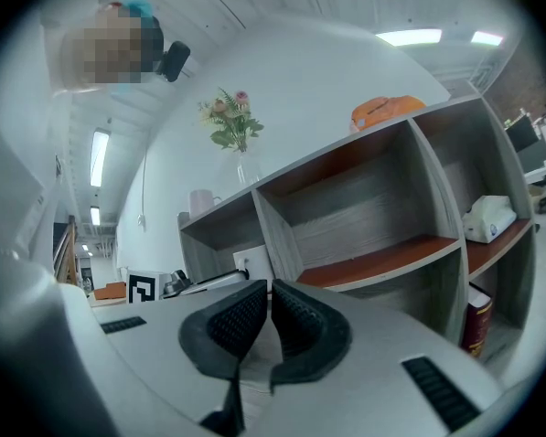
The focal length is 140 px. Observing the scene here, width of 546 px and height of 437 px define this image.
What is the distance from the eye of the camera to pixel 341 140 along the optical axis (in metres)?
0.193

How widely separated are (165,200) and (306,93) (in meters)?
0.951

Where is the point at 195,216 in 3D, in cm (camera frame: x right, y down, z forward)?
(-23.5, -0.6, 38.6)

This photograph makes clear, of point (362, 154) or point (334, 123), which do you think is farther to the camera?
point (334, 123)

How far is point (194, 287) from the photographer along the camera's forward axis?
0.177 metres

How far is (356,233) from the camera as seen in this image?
0.964 ft

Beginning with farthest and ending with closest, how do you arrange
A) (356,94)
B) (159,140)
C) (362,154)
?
1. (159,140)
2. (356,94)
3. (362,154)

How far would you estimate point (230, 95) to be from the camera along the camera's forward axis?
26.5 centimetres

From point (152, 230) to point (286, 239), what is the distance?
1097mm

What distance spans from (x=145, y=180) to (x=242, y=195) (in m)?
1.426

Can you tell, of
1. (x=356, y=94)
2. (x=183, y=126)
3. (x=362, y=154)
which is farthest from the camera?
(x=183, y=126)

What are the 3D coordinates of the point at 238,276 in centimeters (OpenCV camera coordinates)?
(-5.4, 9.1, 20.5)

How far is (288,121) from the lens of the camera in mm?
386

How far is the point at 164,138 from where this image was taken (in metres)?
0.898

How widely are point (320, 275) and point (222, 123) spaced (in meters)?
0.419

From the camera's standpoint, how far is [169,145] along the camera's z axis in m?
0.805

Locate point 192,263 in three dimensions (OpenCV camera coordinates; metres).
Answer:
(-0.254, 0.145, 0.393)

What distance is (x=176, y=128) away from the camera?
0.797 metres

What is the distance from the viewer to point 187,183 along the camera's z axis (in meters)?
0.629

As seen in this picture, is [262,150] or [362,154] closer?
[362,154]

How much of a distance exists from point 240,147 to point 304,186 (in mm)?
202

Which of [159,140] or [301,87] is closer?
[301,87]

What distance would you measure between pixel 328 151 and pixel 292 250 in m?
0.221
